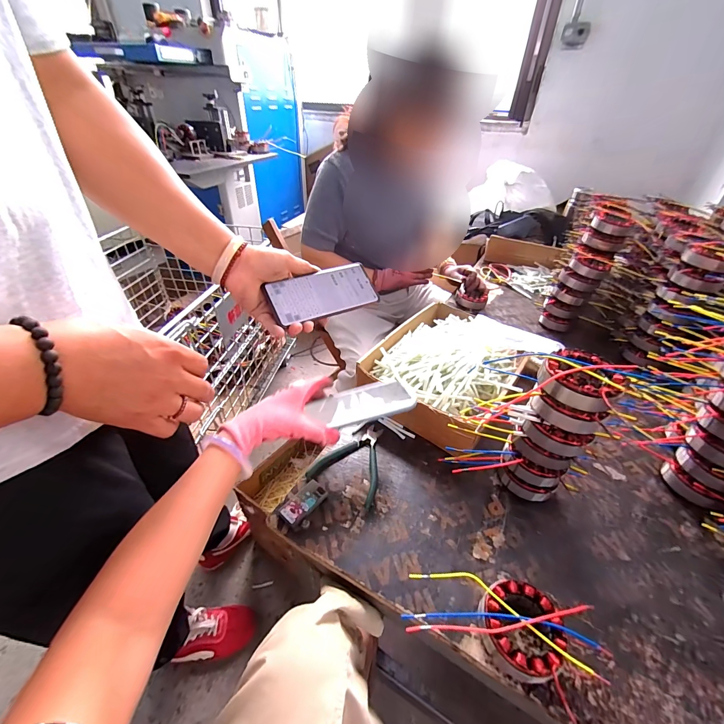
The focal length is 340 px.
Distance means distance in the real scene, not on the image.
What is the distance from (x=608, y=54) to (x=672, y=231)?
47.77 inches

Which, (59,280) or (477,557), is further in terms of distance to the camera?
(477,557)

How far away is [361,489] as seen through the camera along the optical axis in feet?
1.702

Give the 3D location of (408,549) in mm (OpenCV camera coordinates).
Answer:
(62, 252, 455)

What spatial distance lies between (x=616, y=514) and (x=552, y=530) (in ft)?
0.359

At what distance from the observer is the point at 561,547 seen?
468 millimetres

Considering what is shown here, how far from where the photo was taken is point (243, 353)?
3.709 feet

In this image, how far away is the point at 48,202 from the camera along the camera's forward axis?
269 millimetres

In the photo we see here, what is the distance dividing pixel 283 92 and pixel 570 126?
143.6 centimetres

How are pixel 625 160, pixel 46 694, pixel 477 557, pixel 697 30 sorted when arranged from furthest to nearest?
pixel 625 160 > pixel 697 30 > pixel 477 557 > pixel 46 694

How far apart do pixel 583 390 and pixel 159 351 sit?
0.430 metres

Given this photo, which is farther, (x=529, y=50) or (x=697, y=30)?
(x=697, y=30)

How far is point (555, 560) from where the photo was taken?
45.4cm

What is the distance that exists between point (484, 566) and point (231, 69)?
1860mm

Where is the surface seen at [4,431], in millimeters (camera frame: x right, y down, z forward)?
(-256, 50, 243)

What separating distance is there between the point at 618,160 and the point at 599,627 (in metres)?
1.970

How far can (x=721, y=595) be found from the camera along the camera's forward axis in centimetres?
42.9

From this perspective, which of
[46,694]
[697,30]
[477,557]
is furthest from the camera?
[697,30]

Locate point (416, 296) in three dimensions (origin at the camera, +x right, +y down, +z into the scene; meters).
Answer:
(0.188, -0.225, 1.168)

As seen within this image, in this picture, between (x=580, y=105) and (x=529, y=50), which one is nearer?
(x=529, y=50)

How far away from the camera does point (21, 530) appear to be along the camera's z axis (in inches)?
13.85

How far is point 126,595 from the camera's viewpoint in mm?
271

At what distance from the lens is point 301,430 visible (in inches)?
17.03
